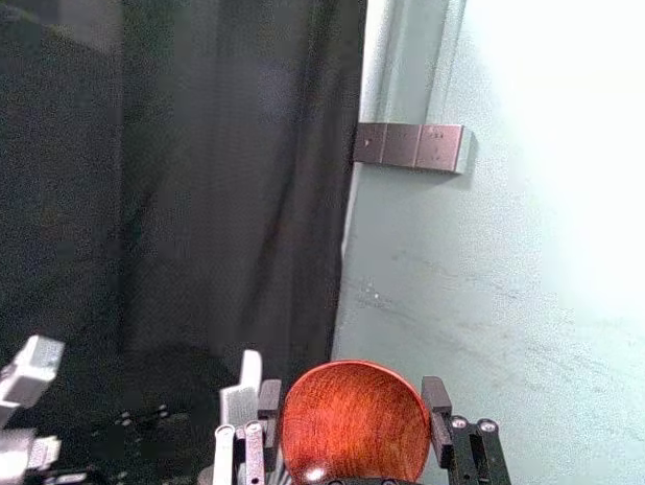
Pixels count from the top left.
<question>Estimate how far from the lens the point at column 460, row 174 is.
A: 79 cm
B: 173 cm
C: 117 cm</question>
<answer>A: 79 cm</answer>
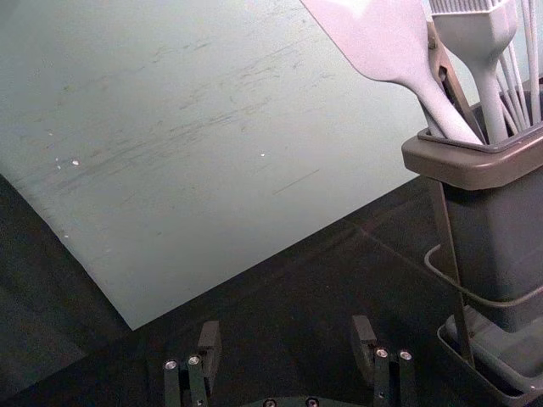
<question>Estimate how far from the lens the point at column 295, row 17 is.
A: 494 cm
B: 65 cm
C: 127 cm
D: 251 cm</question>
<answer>B: 65 cm</answer>
